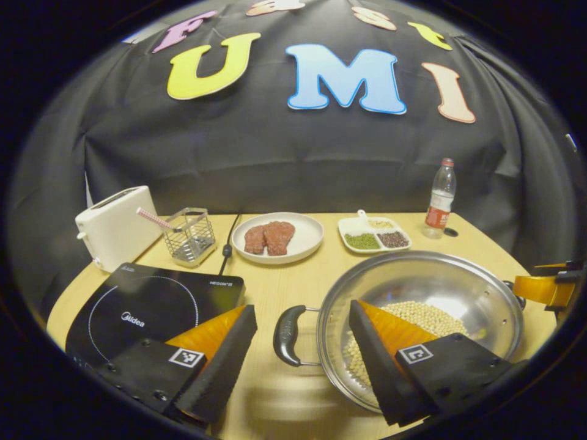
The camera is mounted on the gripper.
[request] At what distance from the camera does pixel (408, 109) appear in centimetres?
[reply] 43.8 cm.
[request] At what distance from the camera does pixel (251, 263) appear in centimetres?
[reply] 39.2 cm.
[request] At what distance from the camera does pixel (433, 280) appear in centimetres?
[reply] 23.4 cm.
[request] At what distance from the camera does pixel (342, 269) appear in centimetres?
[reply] 35.8 cm.
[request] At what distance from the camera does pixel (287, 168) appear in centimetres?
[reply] 54.7 cm.
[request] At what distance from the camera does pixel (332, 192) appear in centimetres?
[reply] 57.0 cm.
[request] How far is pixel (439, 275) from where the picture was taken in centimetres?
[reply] 23.0 cm.
